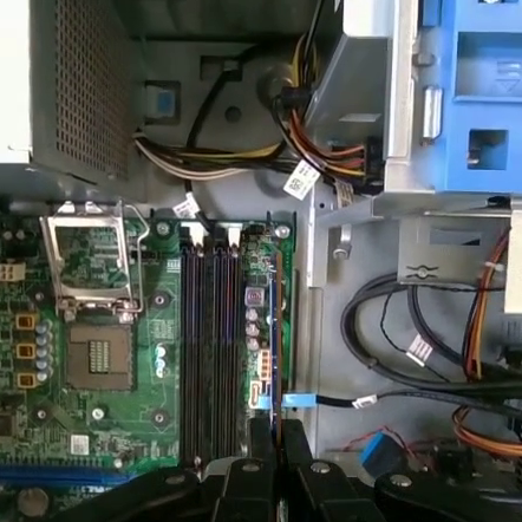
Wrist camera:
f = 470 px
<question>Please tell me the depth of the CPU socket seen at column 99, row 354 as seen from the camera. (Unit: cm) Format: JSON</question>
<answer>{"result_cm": 29.0}</answer>
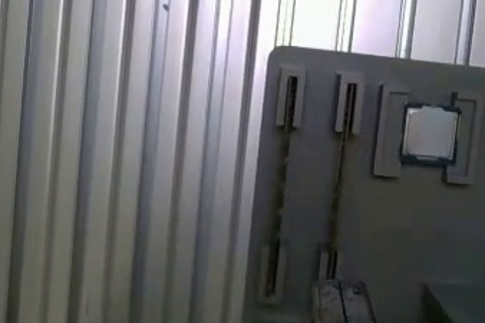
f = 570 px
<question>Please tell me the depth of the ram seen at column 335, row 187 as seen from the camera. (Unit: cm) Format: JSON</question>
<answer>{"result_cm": 36.3}</answer>
